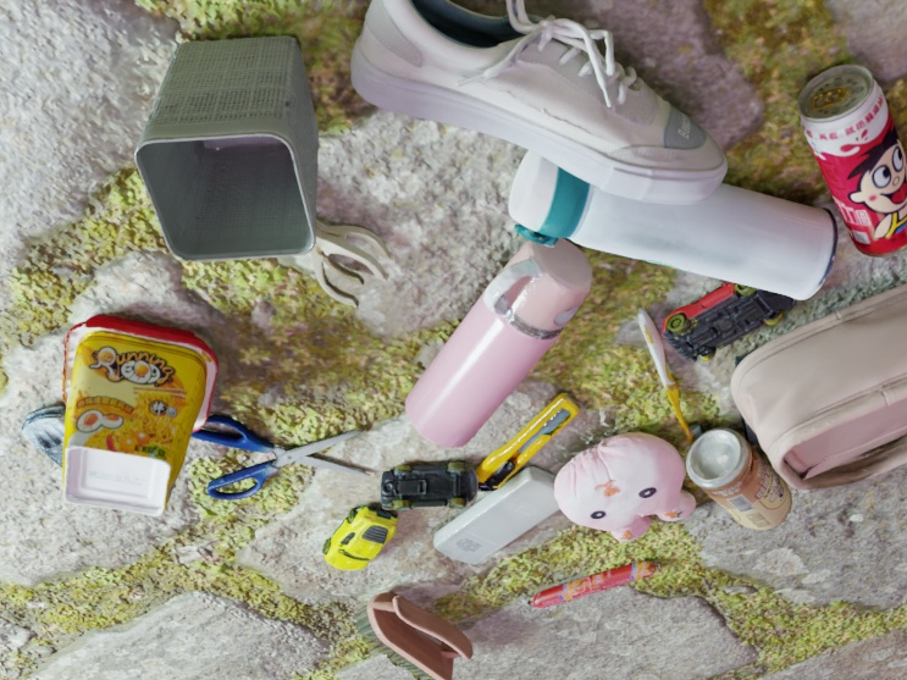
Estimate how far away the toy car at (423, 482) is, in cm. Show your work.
Opposite edges: (380, 487), (477, 482)
True span parallel to the image plane ≈ 8.9 cm
Span in pixels = √((477 − 380)² + (487 − 482)²) = 97 px
Focal length ≈ 1120 px
Distance = focal length × true span ÷ span in pixels = 1120 × 8.9 ÷ 97 = 102.8 cm
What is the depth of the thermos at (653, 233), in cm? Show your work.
Opposite edges: (513, 183), (834, 258)
True span parallel to the image plane ≈ 22.8 cm
Span in pixels = √((834 − 513)² + (258 − 183)²) = 330 px
Distance = focal length × true span ÷ span in pixels = 1120 × 22.8 ÷ 330 = 77.4 cm
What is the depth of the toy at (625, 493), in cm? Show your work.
Opposite edges: (560, 510), (682, 457)
True span parallel to the image plane ≈ 12.4 cm
Span in pixels = √((682 − 560)² + (510 − 457)²) = 133 px
Distance = focal length × true span ÷ span in pixels = 1120 × 12.4 ÷ 133 = 104.4 cm
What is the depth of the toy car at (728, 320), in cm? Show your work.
Opposite edges: (680, 354), (788, 297)
True span parallel to the image plane ≈ 9.5 cm
Span in pixels = √((788 − 680)² + (354 − 297)²) = 122 px
Distance = focal length × true span ÷ span in pixels = 1120 × 9.5 ÷ 122 = 87.2 cm
